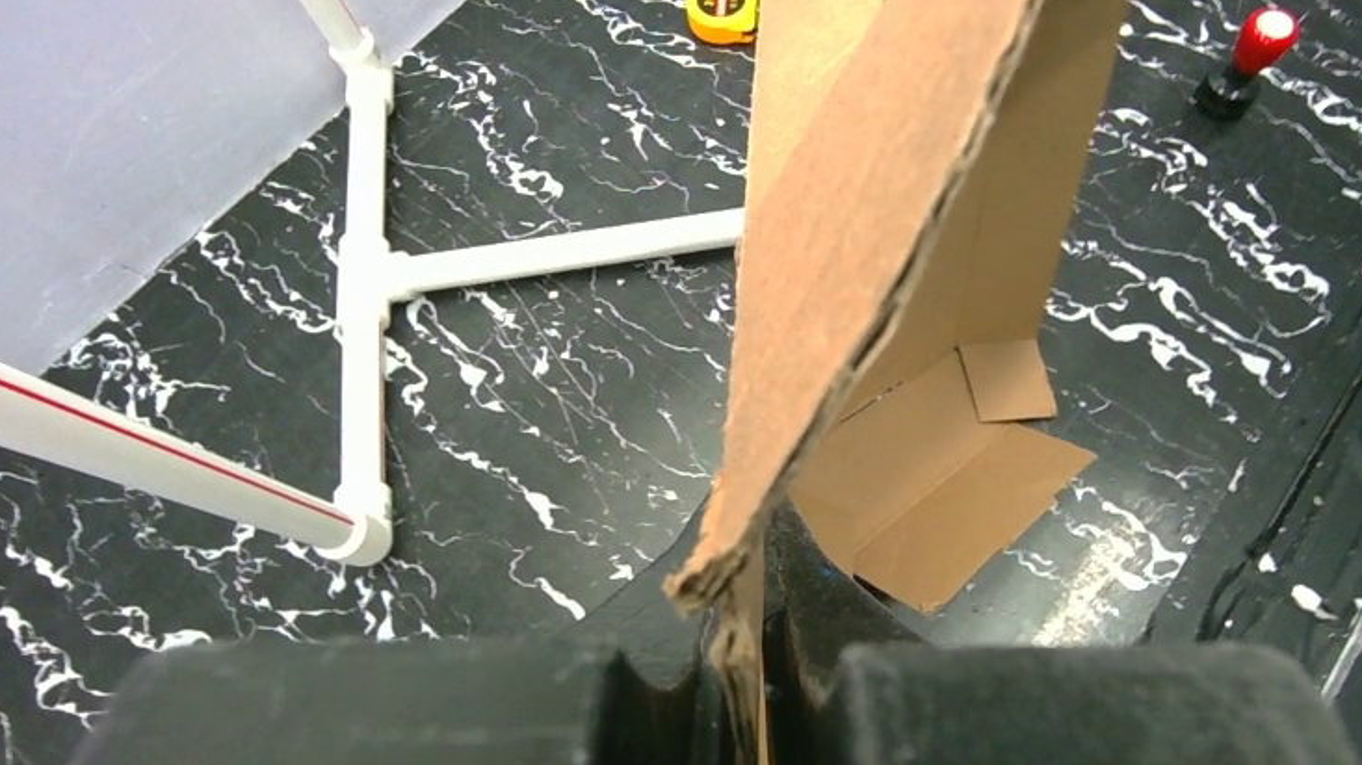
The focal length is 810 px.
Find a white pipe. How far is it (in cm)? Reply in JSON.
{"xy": [52, 427], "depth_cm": 27.4}
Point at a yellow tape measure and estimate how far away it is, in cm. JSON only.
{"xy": [721, 0], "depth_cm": 64.4}
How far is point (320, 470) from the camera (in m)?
0.539
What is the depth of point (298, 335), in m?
0.575
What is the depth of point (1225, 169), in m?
0.596
